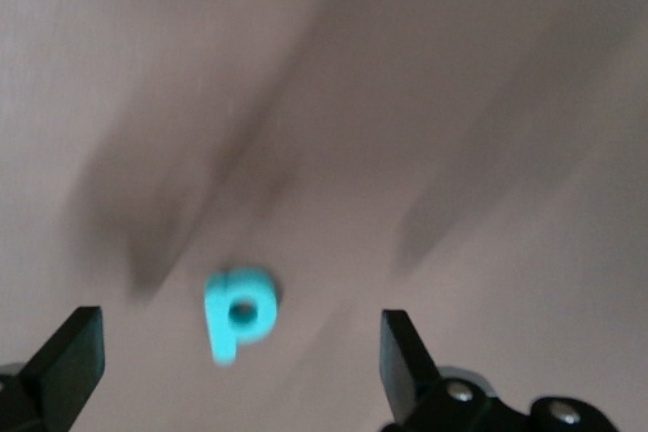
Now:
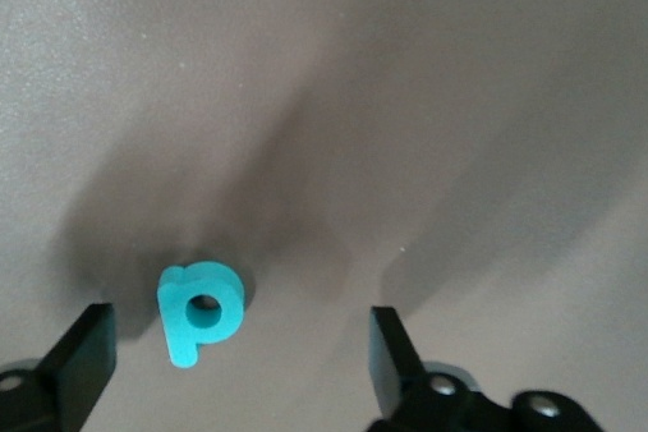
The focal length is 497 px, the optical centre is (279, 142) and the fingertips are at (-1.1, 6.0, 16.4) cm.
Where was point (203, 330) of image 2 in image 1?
[242, 330]
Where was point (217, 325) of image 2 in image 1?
[254, 325]
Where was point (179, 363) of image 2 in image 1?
[221, 361]
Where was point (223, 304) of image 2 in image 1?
[259, 309]
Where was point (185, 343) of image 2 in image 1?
[227, 343]
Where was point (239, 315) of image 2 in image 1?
[273, 315]
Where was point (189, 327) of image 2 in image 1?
[230, 329]
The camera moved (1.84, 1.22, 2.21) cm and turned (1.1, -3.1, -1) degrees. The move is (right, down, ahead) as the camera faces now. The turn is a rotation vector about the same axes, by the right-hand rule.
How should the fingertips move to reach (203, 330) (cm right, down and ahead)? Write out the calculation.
Match in image 1: (242, 330)
Lens distortion: small
Corrected for the turn = (242, 330) rotated by (-1.1, 3.1, 1) degrees = (265, 340)
Disparity in x = 265 − 203 = 62 px
Pixels from centre = 265 − 279 = -14 px
Depth = (focal length × move right − pixels from centre × move ahead) / disparity = (497 × 1.84 − (-14) × 2.21) / 62 = (914.48 − (-30.94)) / 62 = 945.42 / 62 = 15.2 cm
Right of the camera = (x − centre x) × depth / focal length = (203 − 279) × 15.2 / 497 = -2.3 cm
Down from the camera = (y − centre y) × depth / focal length = (330 − 142) × 15.2 / 497 = 5.7 cm
Offset = (right, down, depth) − fingertips = (-2.3, 5.7, 15.2) − (-1.1, 6.0, 16.4) = (-1.2, -0.3, -1.2) cm
Is that point where the fingertips would close? yes
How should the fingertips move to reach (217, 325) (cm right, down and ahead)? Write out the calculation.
Match in image 1: (254, 325)
Lens distortion: small
Corrected for the turn = (254, 325) rotated by (-1.1, 3.1, 1) degrees = (278, 335)
Disparity in x = 278 − 217 = 61 px
Pixels from centre = 278 − 279 = -1 px
Depth = (focal length × move right − pixels from centre × move ahead) / disparity = (497 × 1.84 − (-1) × 2.21) / 61 = (914.48 − (-2.21)) / 61 = 916.69 / 61 = 15.0 cm
Right of the camera = (x − centre x) × depth / focal length = (217 − 279) × 15.0 / 497 = -1.9 cm
Down from the camera = (y − centre y) × depth / focal length = (325 − 142) × 15.0 / 497 = 5.5 cm
Offset = (right, down, depth) − fingertips = (-1.9, 5.5, 15.0) − (-1.1, 6.0, 16.4) = (-0.8, -0.5, -1.4) cm
Is that point where the fingertips would close? yes
